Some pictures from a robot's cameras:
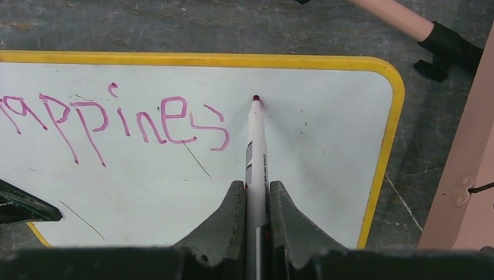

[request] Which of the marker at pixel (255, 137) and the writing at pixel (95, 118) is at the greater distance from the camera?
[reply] writing
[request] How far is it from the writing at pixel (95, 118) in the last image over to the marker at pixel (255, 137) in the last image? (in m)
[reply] 0.115
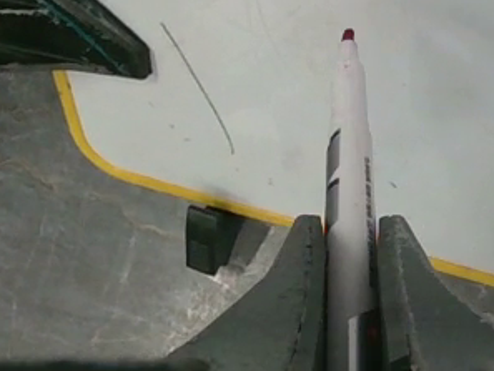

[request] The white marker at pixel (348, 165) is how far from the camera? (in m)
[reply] 0.145
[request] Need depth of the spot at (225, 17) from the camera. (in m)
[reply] 0.228
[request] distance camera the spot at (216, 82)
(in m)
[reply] 0.249
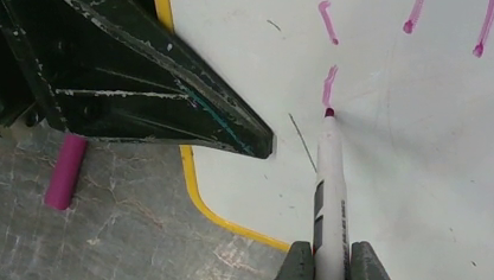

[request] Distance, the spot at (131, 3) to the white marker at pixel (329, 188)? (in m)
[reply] 0.092
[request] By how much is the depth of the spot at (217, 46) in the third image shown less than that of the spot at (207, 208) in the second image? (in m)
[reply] 0.095
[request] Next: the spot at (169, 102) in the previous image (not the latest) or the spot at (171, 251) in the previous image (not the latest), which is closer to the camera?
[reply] spot at (169, 102) in the previous image (not the latest)
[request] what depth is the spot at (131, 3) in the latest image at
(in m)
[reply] 0.184
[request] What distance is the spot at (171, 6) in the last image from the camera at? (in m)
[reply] 0.187
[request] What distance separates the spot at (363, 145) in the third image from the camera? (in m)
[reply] 0.182
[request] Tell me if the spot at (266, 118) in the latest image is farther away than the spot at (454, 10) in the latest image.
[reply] yes
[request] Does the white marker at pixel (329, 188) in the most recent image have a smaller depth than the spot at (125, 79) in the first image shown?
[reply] yes
